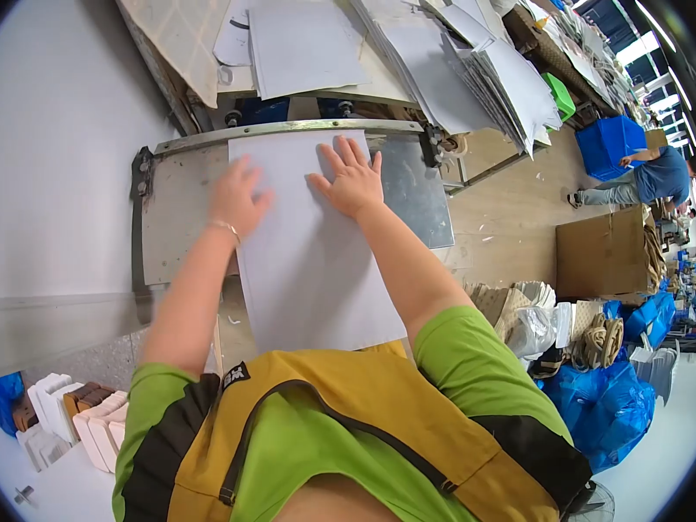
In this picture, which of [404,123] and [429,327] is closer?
[429,327]

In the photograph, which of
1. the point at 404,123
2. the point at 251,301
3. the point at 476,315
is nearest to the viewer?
the point at 476,315

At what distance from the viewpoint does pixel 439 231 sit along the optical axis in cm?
51.2

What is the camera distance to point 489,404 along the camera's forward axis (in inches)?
7.12

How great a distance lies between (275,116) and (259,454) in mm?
1158

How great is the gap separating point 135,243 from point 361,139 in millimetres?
514

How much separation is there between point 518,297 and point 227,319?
139.6cm

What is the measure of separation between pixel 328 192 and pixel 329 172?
1.64 inches

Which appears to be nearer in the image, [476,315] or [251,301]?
[476,315]

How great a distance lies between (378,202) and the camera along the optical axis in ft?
1.333

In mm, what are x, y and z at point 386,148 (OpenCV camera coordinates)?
(79, -227, 505)

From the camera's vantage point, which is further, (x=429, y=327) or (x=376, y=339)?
(x=376, y=339)

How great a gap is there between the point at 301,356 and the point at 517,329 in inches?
47.59

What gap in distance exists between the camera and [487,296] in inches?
51.78

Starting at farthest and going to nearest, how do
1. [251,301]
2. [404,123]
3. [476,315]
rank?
[404,123]
[251,301]
[476,315]

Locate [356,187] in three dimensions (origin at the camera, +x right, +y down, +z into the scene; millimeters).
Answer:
(15, -122, 437)

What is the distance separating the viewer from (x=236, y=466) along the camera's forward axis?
154 millimetres

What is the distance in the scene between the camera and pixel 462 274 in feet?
4.662

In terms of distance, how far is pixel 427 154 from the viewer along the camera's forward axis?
0.516m

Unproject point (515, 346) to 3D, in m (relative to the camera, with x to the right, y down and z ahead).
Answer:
(0.804, 0.412, 1.049)

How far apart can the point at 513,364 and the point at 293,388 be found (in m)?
0.218

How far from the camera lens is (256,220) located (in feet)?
1.345

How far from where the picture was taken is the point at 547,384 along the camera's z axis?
119.4cm
